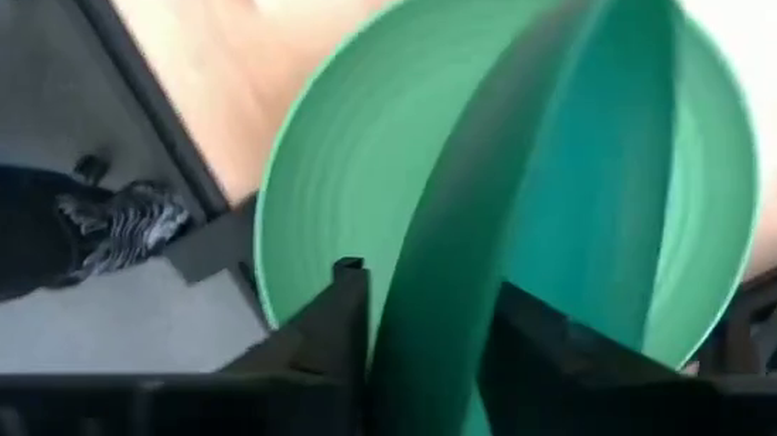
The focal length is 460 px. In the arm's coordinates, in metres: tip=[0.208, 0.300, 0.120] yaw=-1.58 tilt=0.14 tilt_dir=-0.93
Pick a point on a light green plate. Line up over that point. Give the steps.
Light green plate: pixel (338, 155)
Spot straight below the gripper: (423, 277)
Error right in the image ≈ -0.017 m
Error up in the image ≈ 0.009 m
Image right, in the arm's axes = (cos(yaw), sin(yaw)) = (cos(-1.58), sin(-1.58)) = (-0.009, -1.000)
Image up, in the arm's axes = (-sin(yaw), cos(yaw)) = (1.000, -0.009)
Move = error right · image right + error up · image up = -0.017 · (-0.009, -1.000) + 0.009 · (1.000, -0.009) = (0.009, 0.017) m
New position = tip + move = (0.208, 0.300) + (0.009, 0.017) = (0.217, 0.317) m
Length of the move = √(0.009² + 0.017²) = 0.019 m
Lined up before the move (within 0.02 m)? 0.019 < 0.02, so yes
